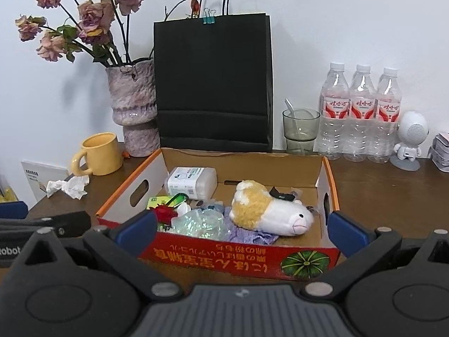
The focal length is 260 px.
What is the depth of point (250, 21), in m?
0.445
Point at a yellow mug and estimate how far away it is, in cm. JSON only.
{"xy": [101, 148], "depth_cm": 53.7}
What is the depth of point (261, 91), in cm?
49.5
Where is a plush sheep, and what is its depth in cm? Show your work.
Pixel: (255, 210)
Edges: (233, 199), (310, 227)
Size in pixels = sqrt((310 - 233)**2 + (227 - 199)**2) = 82 px
True size ~ 11.4 cm
Distance = focal length * true size / size in pixels = 260 * 11.4 / 82 = 36.1 cm
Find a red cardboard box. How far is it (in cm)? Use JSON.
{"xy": [294, 258], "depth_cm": 28.2}
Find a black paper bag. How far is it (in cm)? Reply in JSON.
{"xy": [212, 70], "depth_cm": 51.0}
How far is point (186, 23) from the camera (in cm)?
48.6
